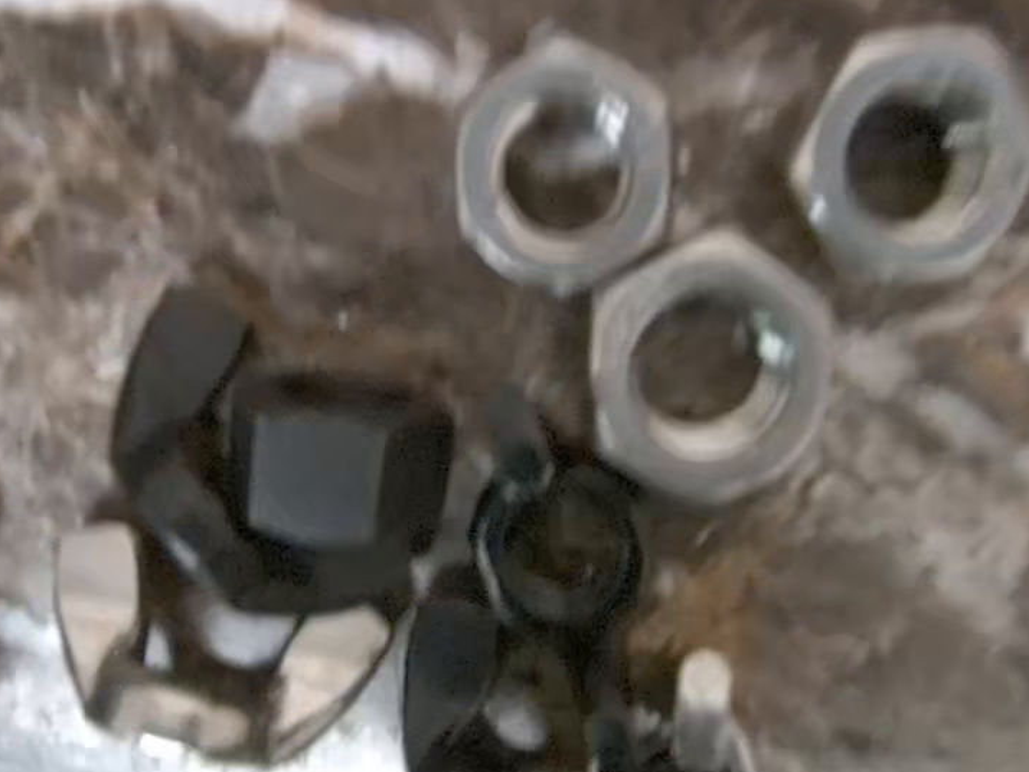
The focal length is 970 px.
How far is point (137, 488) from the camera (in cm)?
10.2
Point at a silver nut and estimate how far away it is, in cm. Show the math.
Location: (927, 85)
Opposite edges: (824, 101), (1019, 209)
Size in pixels = sqrt((1019 - 824)^2 + (209 - 101)^2) = 223 px
Physical size: about 2.1 cm
Depth = focal length * physical size / size in pixels = 970 * 2.1 / 223 = 9.1 cm
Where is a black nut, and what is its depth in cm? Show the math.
Location: (342, 452)
Opposite edges: (231, 459), (449, 469)
Size in pixels = sqrt((449 - 231)^2 + (469 - 459)^2) = 218 px
Physical size: about 2.1 cm
Depth = focal length * physical size / size in pixels = 970 * 2.1 / 218 = 9.3 cm
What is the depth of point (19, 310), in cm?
11.2
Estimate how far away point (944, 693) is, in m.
0.113
